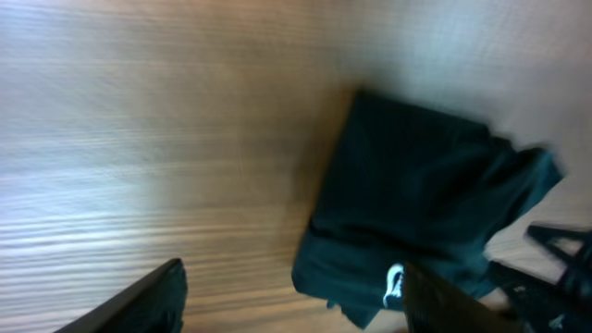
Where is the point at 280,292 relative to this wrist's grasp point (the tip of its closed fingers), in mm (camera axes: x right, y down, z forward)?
(-15, 86, 192)

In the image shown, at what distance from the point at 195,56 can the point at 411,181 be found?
0.171 metres

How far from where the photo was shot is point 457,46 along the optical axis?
21.6cm

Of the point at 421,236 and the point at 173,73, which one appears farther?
the point at 421,236

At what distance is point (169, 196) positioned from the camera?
0.679 ft

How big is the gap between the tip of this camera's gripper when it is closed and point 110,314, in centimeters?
5.1

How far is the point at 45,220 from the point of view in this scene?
0.190m

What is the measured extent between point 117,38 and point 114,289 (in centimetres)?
18.5

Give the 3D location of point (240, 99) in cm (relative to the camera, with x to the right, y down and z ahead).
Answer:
(-3.5, -4.3, 19.0)

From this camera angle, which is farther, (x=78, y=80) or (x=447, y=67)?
(x=447, y=67)

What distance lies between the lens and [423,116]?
0.228 metres

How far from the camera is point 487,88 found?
0.241m

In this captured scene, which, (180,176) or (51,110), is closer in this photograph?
(51,110)

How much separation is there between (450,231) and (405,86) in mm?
120

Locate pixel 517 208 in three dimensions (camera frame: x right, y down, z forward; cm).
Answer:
(17.3, 3.2, 23.3)

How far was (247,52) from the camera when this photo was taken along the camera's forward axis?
178 millimetres

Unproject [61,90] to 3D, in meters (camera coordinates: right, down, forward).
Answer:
(-0.127, -0.042, 0.160)

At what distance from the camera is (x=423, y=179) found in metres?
0.228

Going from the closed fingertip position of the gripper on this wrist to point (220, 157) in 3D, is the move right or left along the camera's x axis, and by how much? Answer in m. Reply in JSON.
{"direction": "left", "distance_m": 0.051}

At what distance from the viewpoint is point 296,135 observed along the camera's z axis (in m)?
0.213

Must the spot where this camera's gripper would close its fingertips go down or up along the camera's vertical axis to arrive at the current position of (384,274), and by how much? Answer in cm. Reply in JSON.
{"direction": "down", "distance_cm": 5.1}

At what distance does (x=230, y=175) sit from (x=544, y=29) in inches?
10.40

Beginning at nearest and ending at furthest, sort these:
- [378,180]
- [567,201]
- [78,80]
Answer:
[78,80]
[378,180]
[567,201]

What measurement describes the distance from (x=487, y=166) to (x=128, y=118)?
0.251 metres

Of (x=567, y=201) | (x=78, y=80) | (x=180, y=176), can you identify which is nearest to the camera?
(x=78, y=80)

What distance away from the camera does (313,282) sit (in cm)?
24.8

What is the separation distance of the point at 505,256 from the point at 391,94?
30.2 cm
